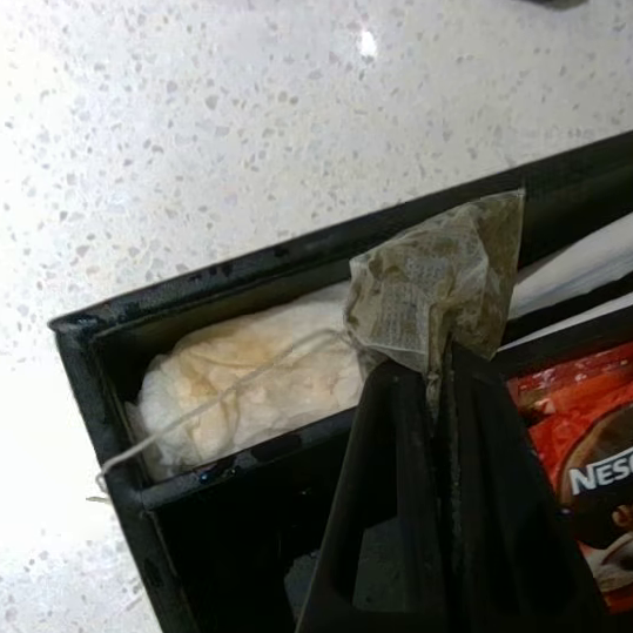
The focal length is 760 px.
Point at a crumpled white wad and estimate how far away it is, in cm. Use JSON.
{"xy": [234, 368], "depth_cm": 15.1}
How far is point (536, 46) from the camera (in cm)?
27.6
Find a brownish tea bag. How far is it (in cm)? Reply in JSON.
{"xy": [438, 282], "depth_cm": 13.6}
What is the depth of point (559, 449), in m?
0.191
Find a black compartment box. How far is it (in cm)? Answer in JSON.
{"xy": [168, 541], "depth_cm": 14.6}
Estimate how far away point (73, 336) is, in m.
0.142
